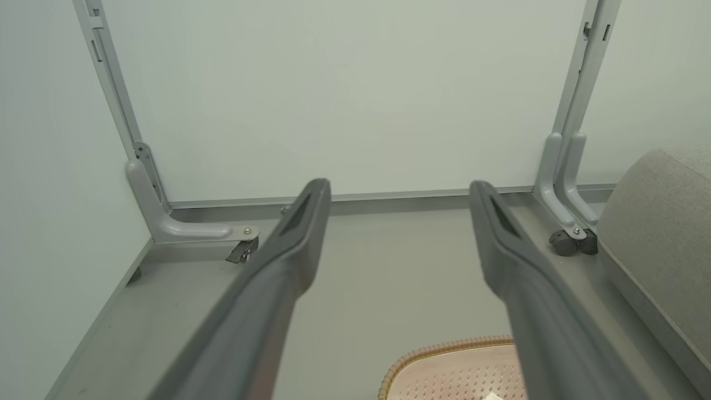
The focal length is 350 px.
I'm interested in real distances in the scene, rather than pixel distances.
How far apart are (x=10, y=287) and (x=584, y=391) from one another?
1.922 feet

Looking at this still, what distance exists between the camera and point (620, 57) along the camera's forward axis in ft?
2.30

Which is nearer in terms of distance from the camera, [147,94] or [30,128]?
[30,128]

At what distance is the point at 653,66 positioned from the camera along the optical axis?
71.2 centimetres

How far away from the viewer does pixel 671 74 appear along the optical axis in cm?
72.2

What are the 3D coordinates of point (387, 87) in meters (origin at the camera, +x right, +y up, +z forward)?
(0.069, 0.242, 0.726)

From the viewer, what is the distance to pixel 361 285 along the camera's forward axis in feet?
2.42

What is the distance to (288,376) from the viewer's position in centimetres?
59.2

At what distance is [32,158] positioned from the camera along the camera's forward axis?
1.504ft

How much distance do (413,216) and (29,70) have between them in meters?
0.77

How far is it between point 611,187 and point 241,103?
3.230ft

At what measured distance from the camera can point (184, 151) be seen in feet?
2.58

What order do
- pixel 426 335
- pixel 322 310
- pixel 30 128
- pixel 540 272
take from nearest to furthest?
pixel 540 272 < pixel 30 128 < pixel 426 335 < pixel 322 310

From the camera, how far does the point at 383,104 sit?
747mm

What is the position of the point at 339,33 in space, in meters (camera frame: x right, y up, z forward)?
(-0.030, 0.327, 0.661)

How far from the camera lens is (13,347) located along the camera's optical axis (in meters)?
0.43

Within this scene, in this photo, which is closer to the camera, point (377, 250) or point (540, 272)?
point (540, 272)

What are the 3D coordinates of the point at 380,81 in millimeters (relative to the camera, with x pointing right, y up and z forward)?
(53, 251, 718)

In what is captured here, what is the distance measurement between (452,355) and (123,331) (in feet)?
1.93

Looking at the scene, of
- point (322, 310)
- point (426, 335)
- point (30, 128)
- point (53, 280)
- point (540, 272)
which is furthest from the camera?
point (322, 310)

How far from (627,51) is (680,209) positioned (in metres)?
0.43

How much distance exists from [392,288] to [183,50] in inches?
24.52

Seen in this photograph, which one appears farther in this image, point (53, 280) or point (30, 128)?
point (53, 280)
